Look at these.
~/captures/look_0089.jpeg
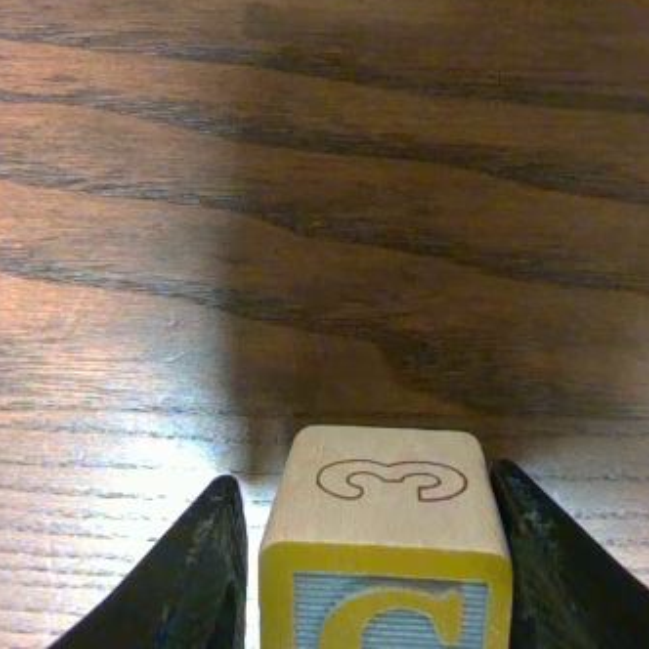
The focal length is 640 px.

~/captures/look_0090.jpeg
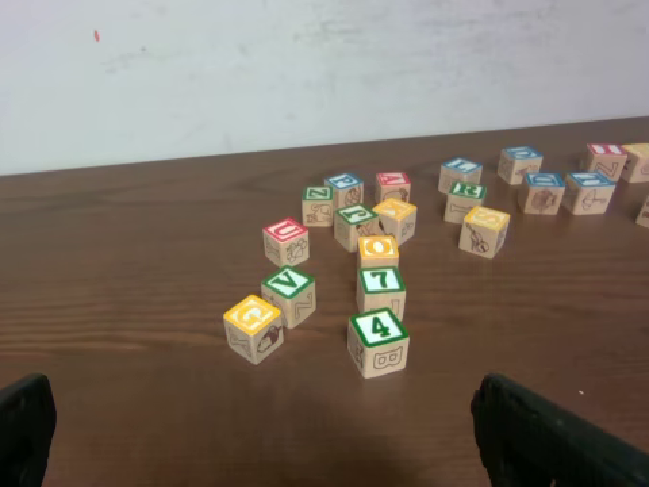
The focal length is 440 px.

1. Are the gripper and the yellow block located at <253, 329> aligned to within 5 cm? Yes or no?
no
